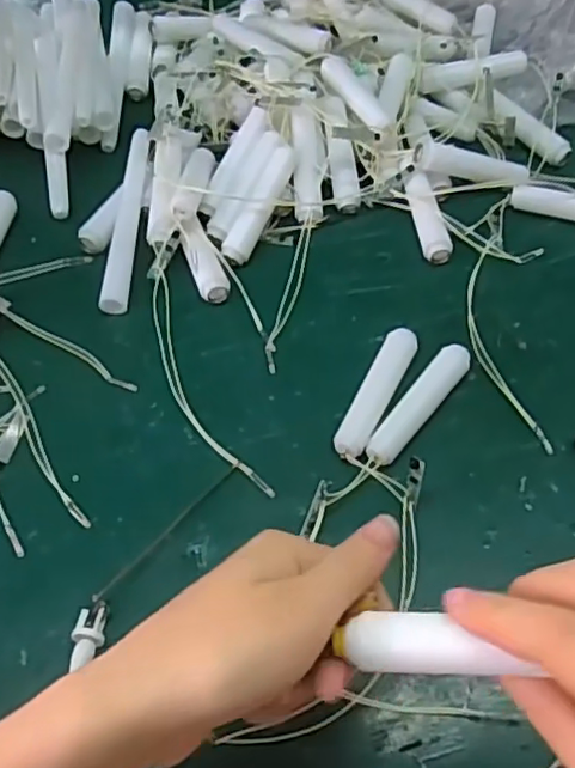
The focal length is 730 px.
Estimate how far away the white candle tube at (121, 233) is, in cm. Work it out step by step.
Edges: (140, 128), (111, 315)
Real size ≈ 12.8 cm
Apparent size = √((140 - 111)² + (315 - 128)²) = 189 px
Depth = focal length × real size / apparent size = 730 × 12.8 / 189 = 49.4 cm
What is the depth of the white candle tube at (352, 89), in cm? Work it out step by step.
Edges: (323, 58), (384, 129)
Real size ≈ 6.8 cm
Apparent size = √((384 - 323)² + (129 - 58)²) = 94 px
Depth = focal length × real size / apparent size = 730 × 6.8 / 94 = 52.8 cm
